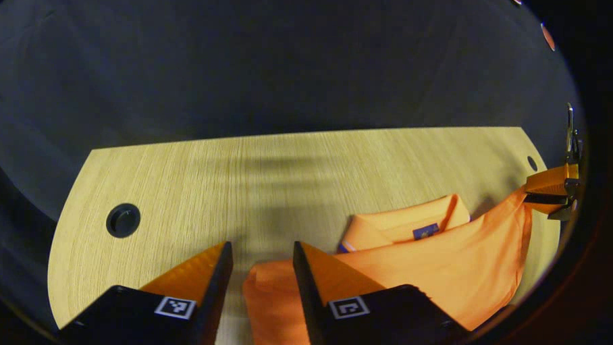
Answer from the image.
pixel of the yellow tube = No yellow tube visible
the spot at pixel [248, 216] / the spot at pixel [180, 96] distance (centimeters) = 21
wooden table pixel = [208, 191]
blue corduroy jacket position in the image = Not in this picture
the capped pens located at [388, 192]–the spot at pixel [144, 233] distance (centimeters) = No capped pens in this image
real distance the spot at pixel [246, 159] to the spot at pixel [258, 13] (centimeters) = 22
